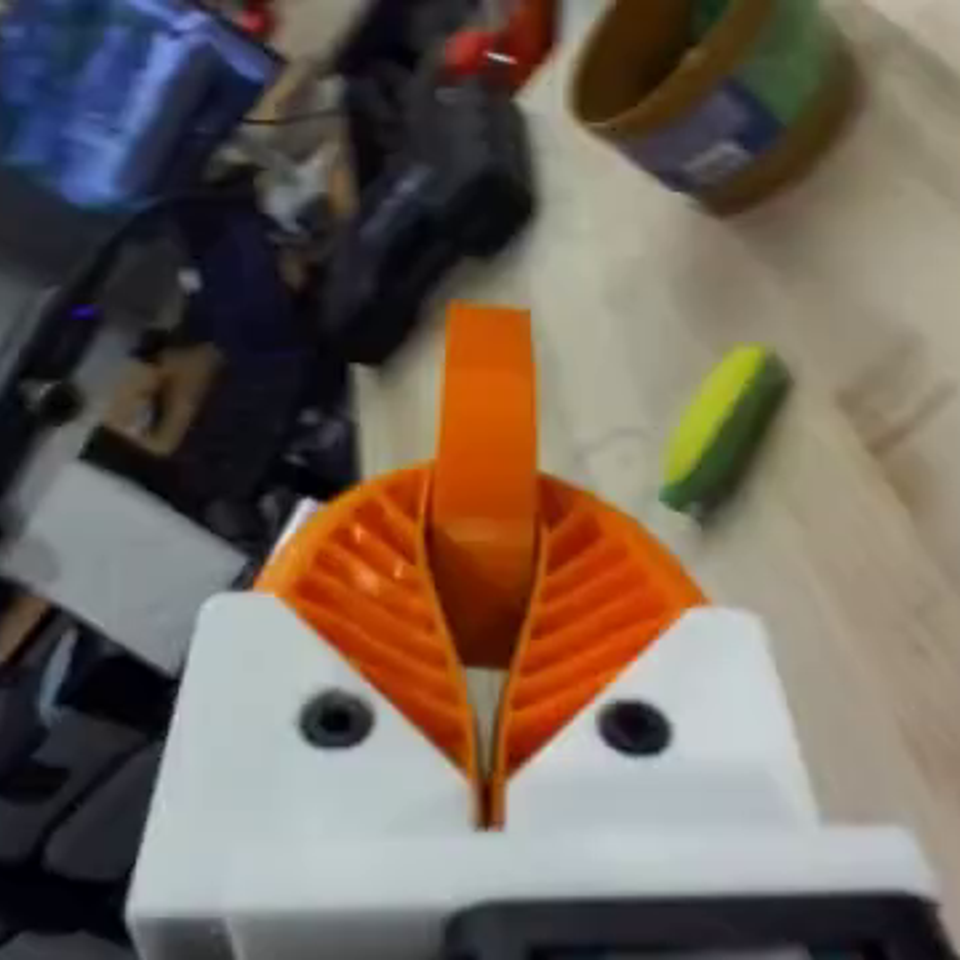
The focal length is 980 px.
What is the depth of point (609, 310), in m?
0.67
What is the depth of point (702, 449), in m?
0.48
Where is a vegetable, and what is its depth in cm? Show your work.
Pixel: (726, 425)
Endpoints: (681, 510), (763, 345)
Apparent span = √((763 − 681)² + (510 − 345)²) = 184 px
Real span ≈ 9.3 cm
Distance from the camera = focal length × real span / apparent span = 980 × 9.3 / 184 = 49.5 cm
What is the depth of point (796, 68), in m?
0.52
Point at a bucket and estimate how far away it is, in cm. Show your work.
Pixel: (713, 97)
Endpoints: (572, 108), (852, 108)
Apparent span = 852 − 572 = 280 px
Real span ≈ 15.8 cm
Distance from the camera = focal length × real span / apparent span = 980 × 15.8 / 280 = 55.3 cm
